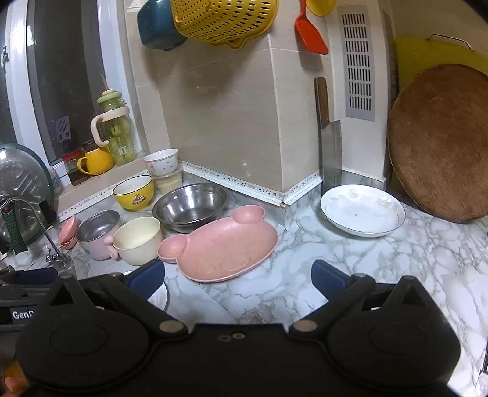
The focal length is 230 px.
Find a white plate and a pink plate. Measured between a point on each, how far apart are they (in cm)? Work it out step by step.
White plate: pixel (363, 211), depth ≈ 48.8 cm
Pink plate: pixel (224, 248), depth ≈ 44.4 cm
Gap across the image ≈ 33.3 cm
Depth gap = 48.8 − 44.4 = 4.4 cm
Total distance = √(gap across the image² + depth gap²) = √(33.3² + 4.4²) = 33.6 cm
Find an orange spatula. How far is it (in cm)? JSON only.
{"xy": [310, 36], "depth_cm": 33.8}
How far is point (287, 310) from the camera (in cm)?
31.0
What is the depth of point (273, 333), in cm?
5.5
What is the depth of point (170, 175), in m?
0.671
